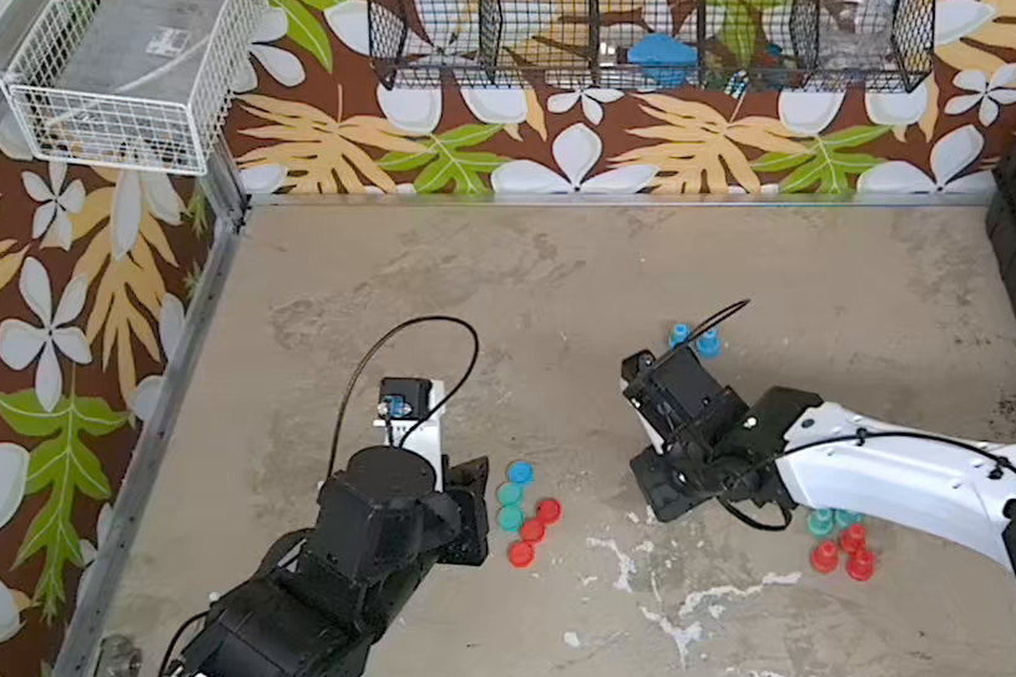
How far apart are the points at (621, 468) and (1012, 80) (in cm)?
67.4
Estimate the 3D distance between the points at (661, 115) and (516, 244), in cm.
25.1
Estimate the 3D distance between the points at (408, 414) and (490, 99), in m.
0.597
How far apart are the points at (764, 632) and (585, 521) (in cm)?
20.9
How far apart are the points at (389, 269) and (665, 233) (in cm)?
35.8
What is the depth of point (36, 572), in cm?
86.1
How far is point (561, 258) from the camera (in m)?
1.173
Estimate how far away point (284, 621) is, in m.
0.538
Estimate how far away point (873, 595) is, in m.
0.902
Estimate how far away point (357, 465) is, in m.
0.574
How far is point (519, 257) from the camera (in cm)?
117.3
